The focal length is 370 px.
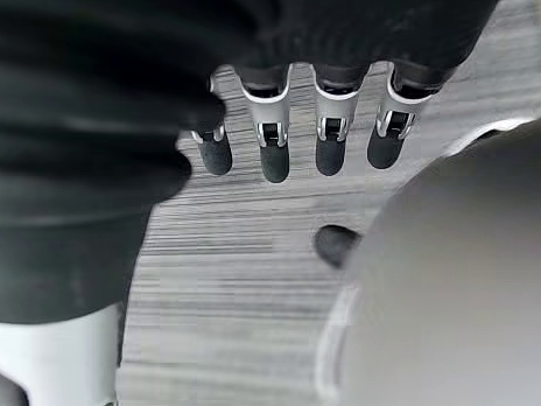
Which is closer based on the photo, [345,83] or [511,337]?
[511,337]

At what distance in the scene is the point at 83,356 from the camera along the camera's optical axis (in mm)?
61

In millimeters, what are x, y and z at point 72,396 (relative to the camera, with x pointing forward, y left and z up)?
(64, 37, -36)

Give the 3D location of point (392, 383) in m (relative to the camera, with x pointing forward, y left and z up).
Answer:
(0.110, -0.038, -0.056)

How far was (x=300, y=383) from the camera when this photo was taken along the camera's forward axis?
1.930 ft

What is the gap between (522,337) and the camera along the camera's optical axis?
3.46 inches

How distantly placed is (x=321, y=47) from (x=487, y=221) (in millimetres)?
68

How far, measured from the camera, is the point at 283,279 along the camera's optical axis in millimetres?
622

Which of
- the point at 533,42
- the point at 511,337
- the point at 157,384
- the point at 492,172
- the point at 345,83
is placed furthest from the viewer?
the point at 157,384

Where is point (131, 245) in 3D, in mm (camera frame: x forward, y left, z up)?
(60, 23, -7)

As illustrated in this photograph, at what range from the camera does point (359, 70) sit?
5.16 inches

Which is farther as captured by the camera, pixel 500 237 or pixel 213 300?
pixel 213 300

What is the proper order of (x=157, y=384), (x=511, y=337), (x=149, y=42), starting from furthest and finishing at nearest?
(x=157, y=384)
(x=511, y=337)
(x=149, y=42)

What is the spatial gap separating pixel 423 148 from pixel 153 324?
566 mm

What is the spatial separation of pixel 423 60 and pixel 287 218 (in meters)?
0.541

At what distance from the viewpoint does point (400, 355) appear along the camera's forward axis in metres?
0.111

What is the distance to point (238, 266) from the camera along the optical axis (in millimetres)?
649

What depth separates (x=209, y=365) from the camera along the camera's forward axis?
0.638 m

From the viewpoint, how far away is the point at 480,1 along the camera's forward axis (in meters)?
0.082

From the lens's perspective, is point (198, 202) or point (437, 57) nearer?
point (437, 57)
